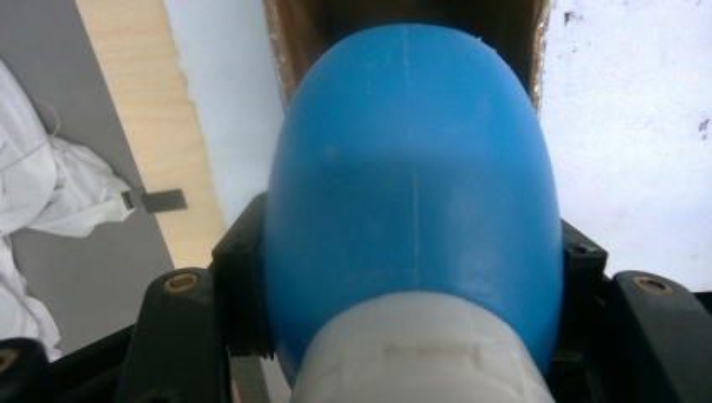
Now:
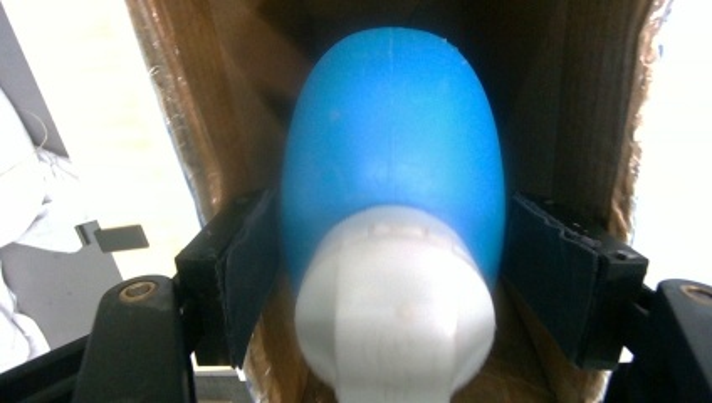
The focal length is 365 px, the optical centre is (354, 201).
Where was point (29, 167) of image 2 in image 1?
[43, 153]
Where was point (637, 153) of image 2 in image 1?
[538, 97]
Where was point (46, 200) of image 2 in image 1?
[58, 186]
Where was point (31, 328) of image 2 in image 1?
[40, 310]
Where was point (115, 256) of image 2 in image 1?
[157, 217]
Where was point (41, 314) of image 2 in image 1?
[50, 297]
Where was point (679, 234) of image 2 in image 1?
[621, 192]
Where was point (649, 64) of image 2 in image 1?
[540, 48]
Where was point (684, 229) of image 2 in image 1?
[624, 188]
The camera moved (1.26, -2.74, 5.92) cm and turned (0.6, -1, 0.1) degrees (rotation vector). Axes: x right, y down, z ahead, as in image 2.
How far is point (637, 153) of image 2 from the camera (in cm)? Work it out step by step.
In image 1: (538, 97)
Lens distortion: small
With the camera's turn undone = (538, 97) rotated by (-0.6, 1, -0.1) degrees = (545, 100)
Disparity in x = 545 − 637 = -92 px
Pixels from centre = 545 − 354 = 191 px
Depth = (focal length × move right − pixels from centre × move ahead) ÷ disparity = (365 × 1.26 − 191 × 5.92) ÷ (-92) = (459.9 − 1130.72) ÷ (-92) = -670.82 ÷ (-92) = 7.3 cm
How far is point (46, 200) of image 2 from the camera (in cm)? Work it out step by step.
In image 1: (58, 186)
Lens distortion: small
With the camera's turn undone = (58, 186) rotated by (-0.6, 1, -0.1) degrees = (68, 191)
Disparity in x = 68 − 46 = 22 px
Pixels from centre = 68 − 354 = -286 px
Depth = (focal length × move right − pixels from centre × move ahead) ÷ disparity = (365 × 1.26 − (-286) × 5.92) ÷ 22 = (459.9 − (-1693.12)) ÷ 22 = 2153.02 ÷ 22 = 97.9 cm
